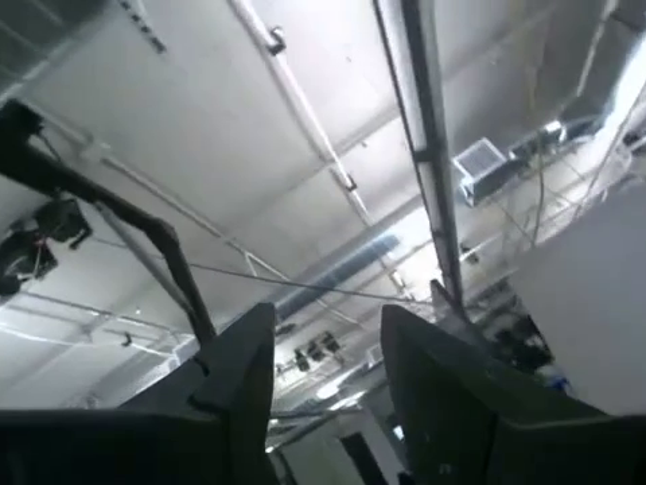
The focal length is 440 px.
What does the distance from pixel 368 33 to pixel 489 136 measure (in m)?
0.957

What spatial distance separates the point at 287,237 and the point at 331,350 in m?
1.441

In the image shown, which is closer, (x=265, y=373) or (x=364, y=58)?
(x=265, y=373)

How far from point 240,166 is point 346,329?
5.653 ft

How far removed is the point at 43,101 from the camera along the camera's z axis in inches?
41.23

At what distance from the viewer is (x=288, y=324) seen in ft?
8.533

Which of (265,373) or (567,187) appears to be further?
(567,187)

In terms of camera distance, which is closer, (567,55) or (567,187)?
(567,55)

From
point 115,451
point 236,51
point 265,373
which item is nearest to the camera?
point 115,451

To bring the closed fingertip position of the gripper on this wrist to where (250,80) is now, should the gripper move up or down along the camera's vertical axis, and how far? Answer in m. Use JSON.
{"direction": "up", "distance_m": 0.498}

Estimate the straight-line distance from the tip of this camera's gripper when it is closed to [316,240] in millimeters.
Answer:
1904

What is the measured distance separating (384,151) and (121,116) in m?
1.011

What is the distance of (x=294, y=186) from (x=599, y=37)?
1422 mm

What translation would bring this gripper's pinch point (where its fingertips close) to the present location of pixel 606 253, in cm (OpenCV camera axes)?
(36.1, -0.5, 48.0)

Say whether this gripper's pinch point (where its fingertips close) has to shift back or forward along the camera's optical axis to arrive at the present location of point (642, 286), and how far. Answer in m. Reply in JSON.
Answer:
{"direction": "forward", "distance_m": 0.455}

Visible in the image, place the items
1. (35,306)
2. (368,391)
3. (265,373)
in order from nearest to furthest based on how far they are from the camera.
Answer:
1. (265,373)
2. (35,306)
3. (368,391)

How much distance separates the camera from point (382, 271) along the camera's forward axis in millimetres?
2607

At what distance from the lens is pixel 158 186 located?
1.396 metres

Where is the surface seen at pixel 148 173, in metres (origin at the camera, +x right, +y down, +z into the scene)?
(-0.553, -0.219, 1.344)

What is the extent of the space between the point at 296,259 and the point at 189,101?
977 mm

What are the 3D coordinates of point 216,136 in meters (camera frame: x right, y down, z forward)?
(-0.342, -0.335, 1.368)

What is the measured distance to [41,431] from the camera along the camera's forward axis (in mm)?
33

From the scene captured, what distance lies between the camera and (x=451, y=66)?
1665 mm

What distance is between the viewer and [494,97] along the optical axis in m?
1.885

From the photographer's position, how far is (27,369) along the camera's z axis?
1739mm

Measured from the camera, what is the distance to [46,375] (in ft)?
5.966

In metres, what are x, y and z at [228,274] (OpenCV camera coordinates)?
(-0.422, 0.140, 1.903)
